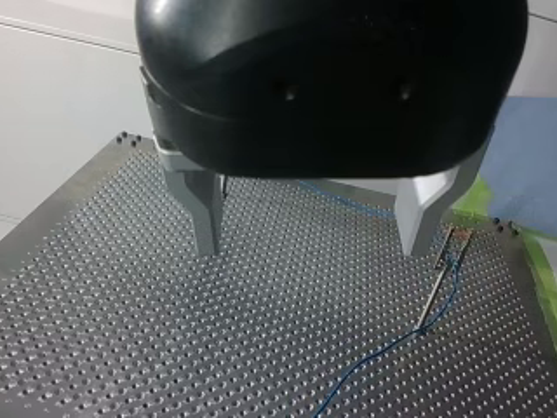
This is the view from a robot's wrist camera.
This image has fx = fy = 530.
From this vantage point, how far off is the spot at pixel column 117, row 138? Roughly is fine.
106 cm.
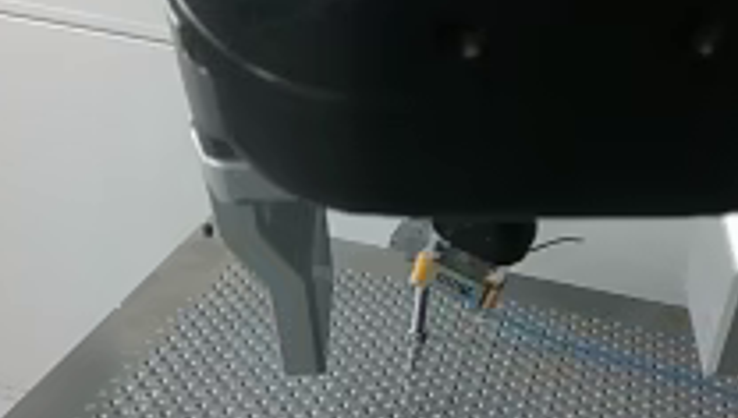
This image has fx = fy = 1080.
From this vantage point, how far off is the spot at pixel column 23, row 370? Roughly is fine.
190 cm.
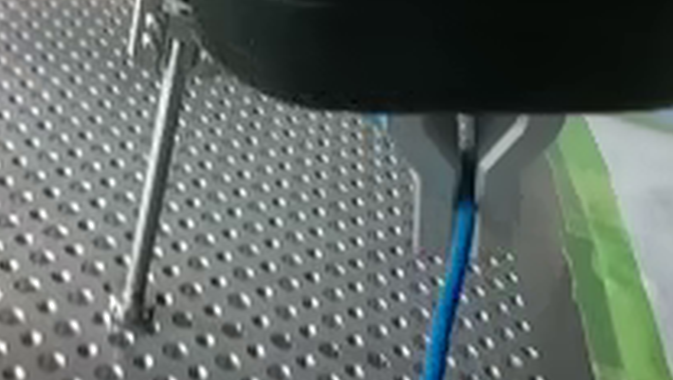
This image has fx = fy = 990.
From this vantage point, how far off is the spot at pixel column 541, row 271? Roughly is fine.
50 cm.
